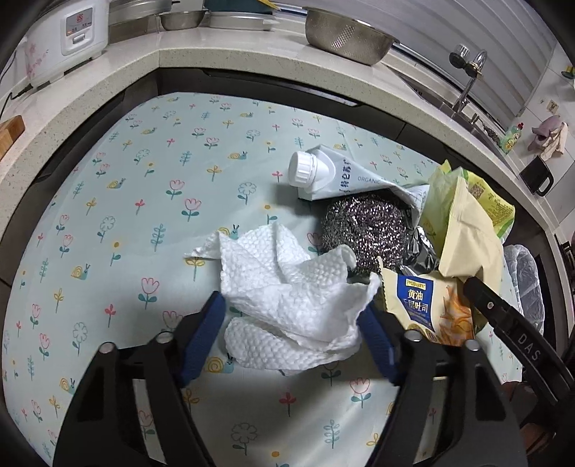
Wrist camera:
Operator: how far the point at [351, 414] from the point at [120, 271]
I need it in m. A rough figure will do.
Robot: Around 0.20m
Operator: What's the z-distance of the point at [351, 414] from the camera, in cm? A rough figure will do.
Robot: Around 11cm
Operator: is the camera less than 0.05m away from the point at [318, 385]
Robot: No
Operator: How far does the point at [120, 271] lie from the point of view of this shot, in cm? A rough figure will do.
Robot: Around 13cm
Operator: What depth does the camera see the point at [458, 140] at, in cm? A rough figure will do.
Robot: Around 34cm
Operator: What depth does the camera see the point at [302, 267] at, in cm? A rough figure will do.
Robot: Around 14cm
